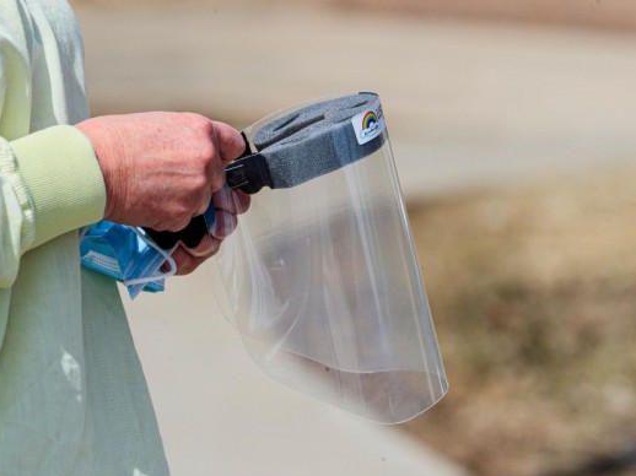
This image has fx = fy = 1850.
est. distance the face shield at pixel (330, 263) to the gray foam headband at pixel (305, 144): 0.1 meters
sensor-to-gray foam headband at pixel (305, 144) distance: 1.4 meters
the spot at pixel (1, 249) / the spot at pixel (292, 207) distance: 0.3 meters
the face shield at pixel (330, 263) z-depth: 1.4 meters
distance from the spot at pixel (333, 352) to the blue surgical mask at pixel (127, 257): 0.2 meters
distance camera to the blue surgical mask at pixel (127, 257): 1.4 meters
